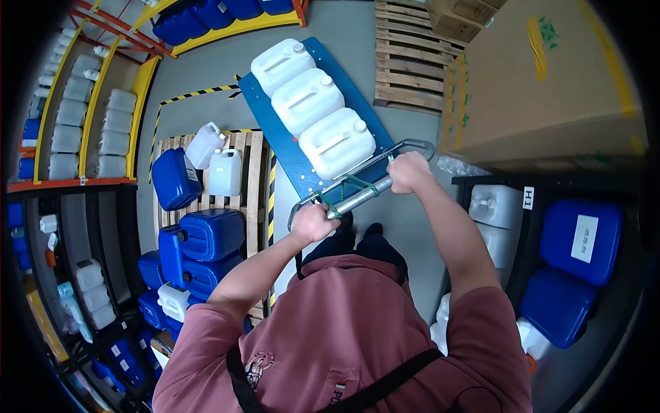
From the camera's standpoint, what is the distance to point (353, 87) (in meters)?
1.180

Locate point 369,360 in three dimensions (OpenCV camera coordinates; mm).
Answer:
(39, 168, 177)

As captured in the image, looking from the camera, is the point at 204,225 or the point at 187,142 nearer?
the point at 204,225

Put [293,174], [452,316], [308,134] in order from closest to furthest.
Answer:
[452,316] → [308,134] → [293,174]

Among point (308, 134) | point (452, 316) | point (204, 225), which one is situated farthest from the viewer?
point (204, 225)

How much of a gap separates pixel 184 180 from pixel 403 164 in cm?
132.5

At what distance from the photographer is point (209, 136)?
46.57 inches

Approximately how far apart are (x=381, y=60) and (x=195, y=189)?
5.184 ft

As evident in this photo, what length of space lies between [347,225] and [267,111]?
889 mm

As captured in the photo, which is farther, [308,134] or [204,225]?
[204,225]

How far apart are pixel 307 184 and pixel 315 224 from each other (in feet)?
2.571

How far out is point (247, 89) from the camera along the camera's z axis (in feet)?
4.083

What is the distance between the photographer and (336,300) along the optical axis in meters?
0.309

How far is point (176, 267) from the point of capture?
108.7 centimetres

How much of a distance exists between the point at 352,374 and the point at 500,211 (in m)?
1.049

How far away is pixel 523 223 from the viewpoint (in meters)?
0.579

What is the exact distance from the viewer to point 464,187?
116.4cm

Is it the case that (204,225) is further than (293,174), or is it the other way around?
(293,174)

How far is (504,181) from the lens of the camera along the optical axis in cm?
73.7

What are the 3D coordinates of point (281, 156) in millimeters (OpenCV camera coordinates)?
(-312, -280, 1247)

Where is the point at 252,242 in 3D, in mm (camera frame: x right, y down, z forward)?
(-535, 264, 1322)

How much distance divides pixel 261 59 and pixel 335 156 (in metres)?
0.604

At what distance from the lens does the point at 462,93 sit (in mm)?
873
